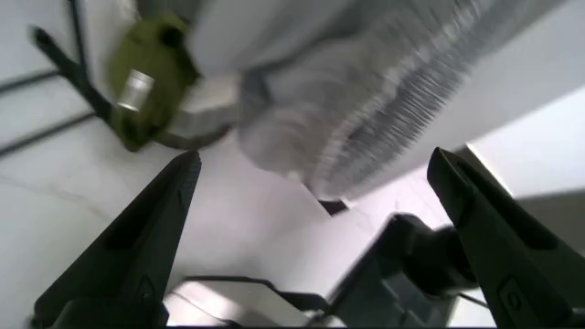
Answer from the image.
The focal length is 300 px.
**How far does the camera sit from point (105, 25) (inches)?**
34.9 inches.

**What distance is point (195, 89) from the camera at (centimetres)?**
48.4 centimetres.

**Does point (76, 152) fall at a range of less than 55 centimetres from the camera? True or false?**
False.

